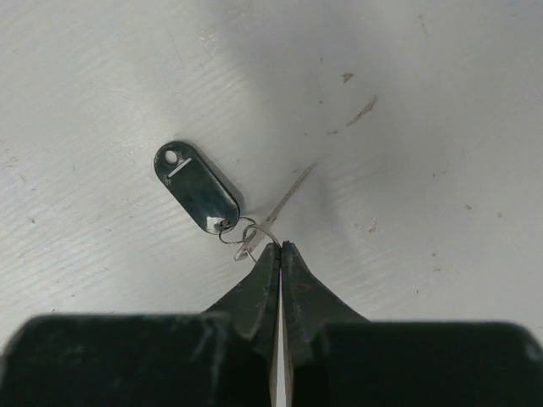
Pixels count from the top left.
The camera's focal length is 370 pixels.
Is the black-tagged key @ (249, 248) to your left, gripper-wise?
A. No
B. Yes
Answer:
B
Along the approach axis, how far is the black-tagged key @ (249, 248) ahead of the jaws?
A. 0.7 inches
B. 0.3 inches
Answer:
A
